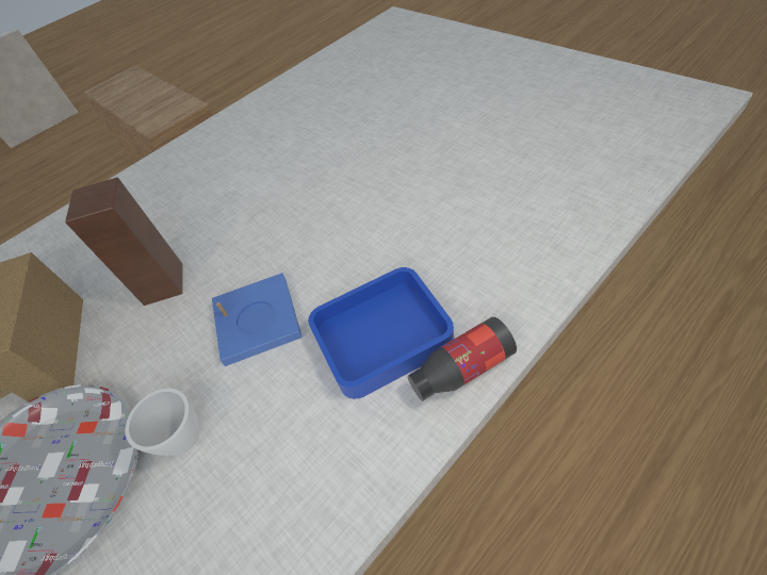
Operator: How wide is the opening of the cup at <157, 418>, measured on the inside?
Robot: 57 mm.
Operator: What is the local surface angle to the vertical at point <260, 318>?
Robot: 90 deg.
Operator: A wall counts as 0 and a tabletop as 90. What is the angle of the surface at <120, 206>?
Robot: 0 deg.
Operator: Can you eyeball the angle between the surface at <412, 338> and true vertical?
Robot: 90 deg.
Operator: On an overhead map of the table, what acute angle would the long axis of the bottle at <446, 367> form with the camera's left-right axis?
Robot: 30 deg.
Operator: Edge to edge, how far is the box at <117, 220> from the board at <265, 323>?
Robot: 58 mm.
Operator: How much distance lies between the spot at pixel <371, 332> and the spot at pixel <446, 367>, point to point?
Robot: 117 mm.
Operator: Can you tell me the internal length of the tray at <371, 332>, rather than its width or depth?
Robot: 129 mm.
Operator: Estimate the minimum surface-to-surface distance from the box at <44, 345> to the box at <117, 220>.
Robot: 87 mm.
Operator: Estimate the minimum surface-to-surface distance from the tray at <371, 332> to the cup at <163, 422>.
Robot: 143 mm.
